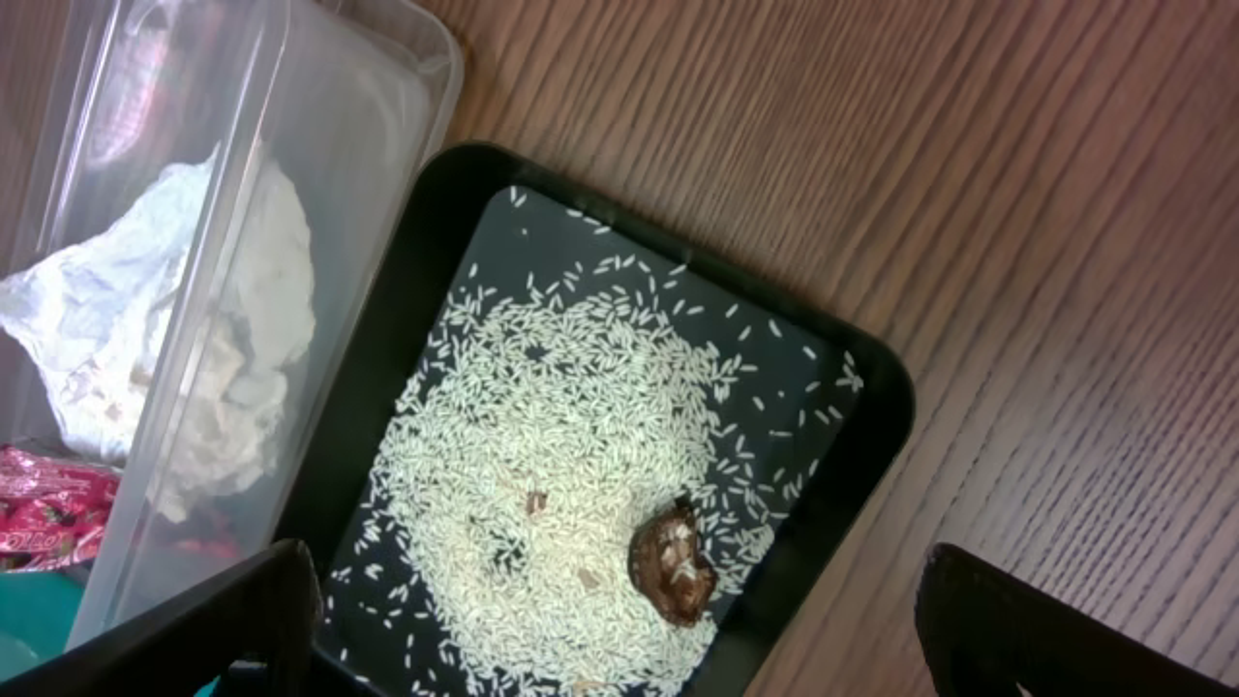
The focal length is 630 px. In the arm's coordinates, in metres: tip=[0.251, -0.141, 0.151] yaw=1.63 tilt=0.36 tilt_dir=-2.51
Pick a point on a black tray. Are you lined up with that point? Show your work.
Black tray: pixel (471, 177)
Where the gripper would land: (696, 384)
Error right in the picture ~ -0.085 m
Error up in the picture ~ 0.080 m
Picture right, in the arm's axes = (cos(yaw), sin(yaw)) = (cos(1.63), sin(1.63)) = (-0.059, 0.998)
Picture up, in the arm's axes = (-sin(yaw), cos(yaw)) = (-0.998, -0.059)
Move = error right * picture right + error up * picture up = -0.085 * (-0.059, 0.998) + 0.080 * (-0.998, -0.059) = (-0.075, -0.090) m
Goal = tip + move = (0.251, -0.141) + (-0.075, -0.090) = (0.176, -0.231) m
Length of the move = sqrt((-0.075)**2 + (-0.090)**2) = 0.117 m
Lined up (within 0.02 m)? 0.117 >= 0.02, so no
